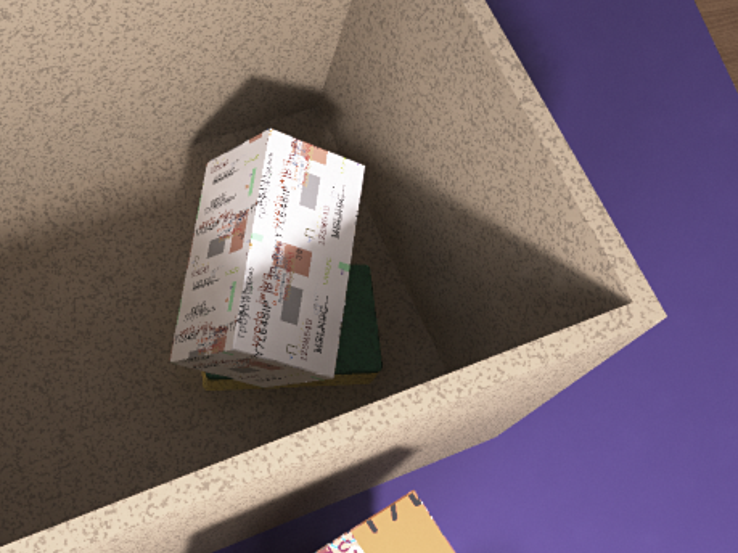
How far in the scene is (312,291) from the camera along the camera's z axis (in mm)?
556

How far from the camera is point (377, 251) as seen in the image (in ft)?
2.234

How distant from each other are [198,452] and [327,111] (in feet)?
0.802

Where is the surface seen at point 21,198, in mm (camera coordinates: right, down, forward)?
(-221, -50, 641)

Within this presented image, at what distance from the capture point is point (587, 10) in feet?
2.609

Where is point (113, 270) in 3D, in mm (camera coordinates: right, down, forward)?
(-159, -3, 637)

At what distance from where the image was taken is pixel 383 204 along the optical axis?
66.4cm

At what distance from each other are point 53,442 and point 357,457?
0.220 metres

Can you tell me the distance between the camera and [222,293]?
0.549 m

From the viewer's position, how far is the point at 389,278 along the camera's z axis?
67.6 centimetres

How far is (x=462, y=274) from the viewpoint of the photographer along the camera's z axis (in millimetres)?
594

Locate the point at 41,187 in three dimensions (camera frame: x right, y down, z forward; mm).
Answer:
(-207, -57, 640)

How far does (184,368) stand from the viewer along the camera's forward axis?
24.55 inches

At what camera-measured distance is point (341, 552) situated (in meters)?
0.429
